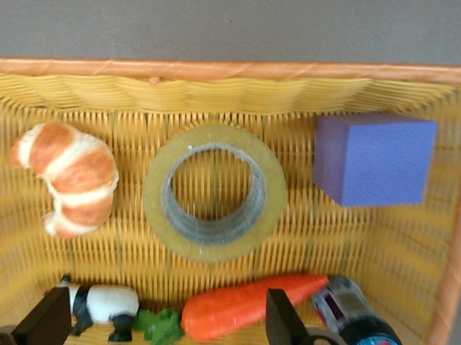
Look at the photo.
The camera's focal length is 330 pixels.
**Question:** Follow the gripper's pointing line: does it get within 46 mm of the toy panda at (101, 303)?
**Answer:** no

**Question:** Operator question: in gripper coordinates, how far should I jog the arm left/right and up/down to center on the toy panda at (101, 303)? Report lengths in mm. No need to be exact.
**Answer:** 71 to the left, 63 down

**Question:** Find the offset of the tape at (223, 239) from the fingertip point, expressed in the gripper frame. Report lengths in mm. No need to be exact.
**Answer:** 39 to the right, 5 up, 114 forward

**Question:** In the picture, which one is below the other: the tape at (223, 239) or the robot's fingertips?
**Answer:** the robot's fingertips

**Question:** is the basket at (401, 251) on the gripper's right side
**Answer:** yes

